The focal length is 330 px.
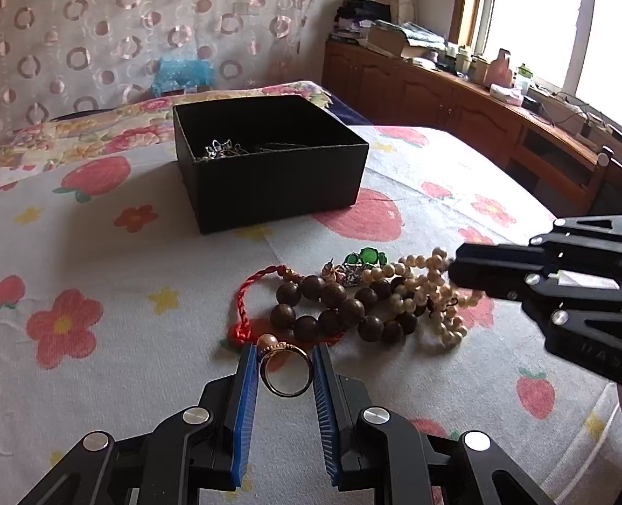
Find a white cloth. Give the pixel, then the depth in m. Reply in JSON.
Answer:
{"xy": [70, 254], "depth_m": 0.191}

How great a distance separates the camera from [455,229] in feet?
0.890

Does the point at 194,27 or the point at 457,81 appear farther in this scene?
the point at 194,27

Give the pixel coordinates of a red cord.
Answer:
(243, 332)

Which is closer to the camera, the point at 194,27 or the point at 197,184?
the point at 197,184

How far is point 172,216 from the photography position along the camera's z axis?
0.767 feet

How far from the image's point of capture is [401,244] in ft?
0.800

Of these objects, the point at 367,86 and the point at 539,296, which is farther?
the point at 367,86

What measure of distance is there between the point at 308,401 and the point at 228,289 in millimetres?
81

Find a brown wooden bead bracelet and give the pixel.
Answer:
(334, 308)

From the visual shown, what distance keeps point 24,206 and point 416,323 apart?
344mm

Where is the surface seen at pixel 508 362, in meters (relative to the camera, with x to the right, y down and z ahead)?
(0.126, 0.067, 0.175)

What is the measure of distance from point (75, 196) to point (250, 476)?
26.9 cm

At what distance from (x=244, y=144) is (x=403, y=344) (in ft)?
0.781

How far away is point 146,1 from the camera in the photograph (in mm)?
1309

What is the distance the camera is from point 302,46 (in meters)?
1.926

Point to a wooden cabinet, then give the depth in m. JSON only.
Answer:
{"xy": [474, 114], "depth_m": 1.238}

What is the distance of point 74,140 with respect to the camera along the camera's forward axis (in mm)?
924

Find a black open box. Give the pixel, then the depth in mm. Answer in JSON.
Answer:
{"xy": [267, 168], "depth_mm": 209}

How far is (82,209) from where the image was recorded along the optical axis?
0.230 meters

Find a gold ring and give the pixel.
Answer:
(283, 371)

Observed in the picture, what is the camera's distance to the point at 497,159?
121.0 cm

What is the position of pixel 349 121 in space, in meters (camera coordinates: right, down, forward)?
(0.153, -0.504, 1.207)
